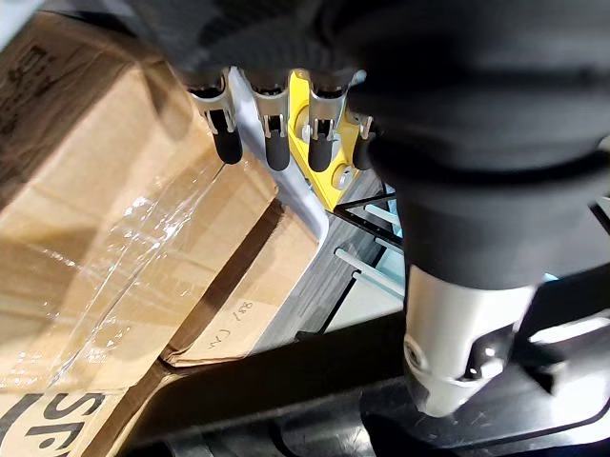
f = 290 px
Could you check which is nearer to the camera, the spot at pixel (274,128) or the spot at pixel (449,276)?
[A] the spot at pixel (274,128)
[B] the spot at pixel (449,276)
B
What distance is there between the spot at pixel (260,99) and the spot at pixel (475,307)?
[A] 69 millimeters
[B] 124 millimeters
B
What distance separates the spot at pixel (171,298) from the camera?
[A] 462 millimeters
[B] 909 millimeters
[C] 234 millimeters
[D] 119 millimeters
C
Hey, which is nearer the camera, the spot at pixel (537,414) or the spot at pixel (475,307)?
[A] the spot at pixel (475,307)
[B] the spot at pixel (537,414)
A
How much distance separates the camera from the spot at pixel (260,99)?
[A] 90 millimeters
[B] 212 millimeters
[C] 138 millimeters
C
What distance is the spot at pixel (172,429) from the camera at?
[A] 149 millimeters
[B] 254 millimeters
A
